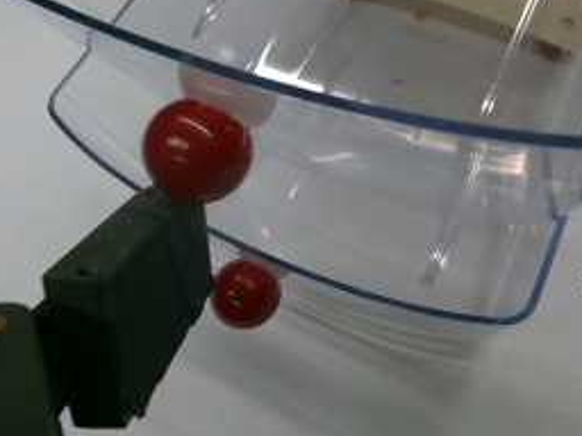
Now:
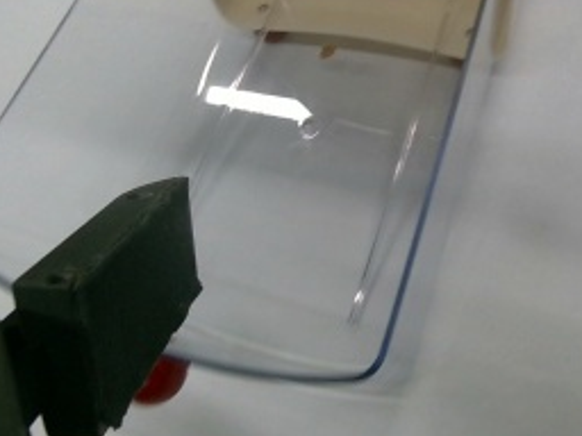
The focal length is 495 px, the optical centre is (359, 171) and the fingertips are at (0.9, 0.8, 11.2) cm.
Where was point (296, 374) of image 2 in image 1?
[367, 324]
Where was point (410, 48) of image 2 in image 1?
[503, 26]
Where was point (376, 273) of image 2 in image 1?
[451, 239]
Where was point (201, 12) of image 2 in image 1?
out of view
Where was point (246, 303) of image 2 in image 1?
[320, 247]
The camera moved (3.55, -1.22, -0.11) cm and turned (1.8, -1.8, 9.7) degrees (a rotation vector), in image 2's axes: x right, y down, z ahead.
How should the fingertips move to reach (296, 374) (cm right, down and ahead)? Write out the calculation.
Same point in image 1: (367, 324)
Lens distortion: small
Corrected for the turn = (367, 324) rotated by (-1.8, 1.8, -9.7) degrees = (410, 337)
Shift in x = 410 − 296 = 114 px
Pixels from centre = 410 − 359 = 51 px
Depth = (focal length × move right − pixels from centre × move ahead) ÷ shift = (495 × 3.55 − 51 × (-0.11)) ÷ 114 = (1757.25 − (-5.61)) ÷ 114 = 1762.86 ÷ 114 = 15.5 cm
Right of the camera = (x − centre x) × depth ÷ focal length = (296 − 359) × 15.5 ÷ 495 = -2.0 cm
Down from the camera = (y − centre y) × depth ÷ focal length = (374 − 171) × 15.5 ÷ 495 = 6.4 cm
From the fingertips = (right, down, depth) − fingertips = (-2.0, 6.4, 15.5) − (0.9, 0.8, 11.2) = (-2.9, 5.6, 4.3) cm
Would closing now pinch that exact spot? no
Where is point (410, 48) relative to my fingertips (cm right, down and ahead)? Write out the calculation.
Same point in image 1: (503, 26)
Lens distortion: small
Corrected for the turn = (503, 26) rotated by (-1.8, 1.8, -9.7) degrees = (493, 18)
Shift in x = 493 − 410 = 83 px
Pixels from centre = 493 − 359 = 134 px
Depth = (focal length × move right − pixels from centre × move ahead) ÷ shift = (495 × 3.55 − 134 × (-0.11)) ÷ 83 = (1757.25 − (-14.74)) ÷ 83 = 1771.99 ÷ 83 = 21.3 cm
Right of the camera = (x − centre x) × depth ÷ focal length = (410 − 359) × 21.3 ÷ 495 = 2.2 cm
Down from the camera = (y − centre y) × depth ÷ focal length = (48 − 171) × 21.3 ÷ 495 = -5.3 cm
From the fingertips = (right, down, depth) − fingertips = (2.2, -5.3, 21.3) − (0.9, 0.8, 11.2) = (1.3, -6.1, 10.1) cm
Would closing now pinch that exact spot? no
